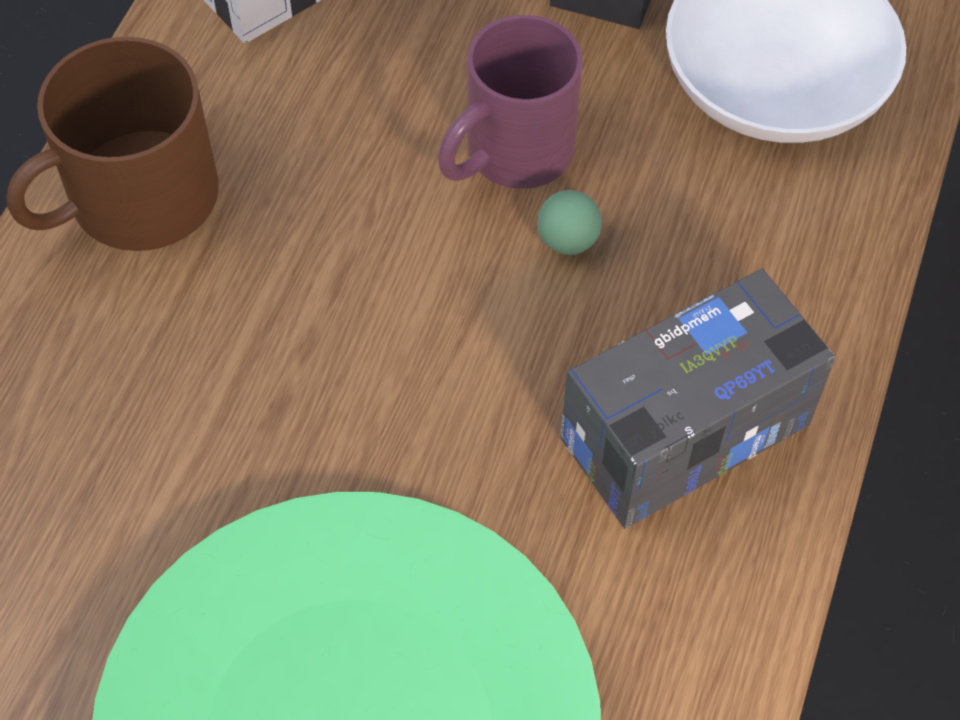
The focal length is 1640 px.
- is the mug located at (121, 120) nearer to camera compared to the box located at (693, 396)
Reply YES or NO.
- NO.
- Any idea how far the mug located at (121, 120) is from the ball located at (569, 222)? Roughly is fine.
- 289 mm.
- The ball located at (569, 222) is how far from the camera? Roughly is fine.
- 958 mm.
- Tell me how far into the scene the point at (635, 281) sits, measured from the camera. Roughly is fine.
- 979 mm.
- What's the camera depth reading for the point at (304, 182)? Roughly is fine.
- 1015 mm.
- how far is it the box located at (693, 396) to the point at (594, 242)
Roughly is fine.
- 159 mm.
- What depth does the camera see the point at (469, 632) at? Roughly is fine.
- 859 mm.
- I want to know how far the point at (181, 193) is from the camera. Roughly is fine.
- 960 mm.
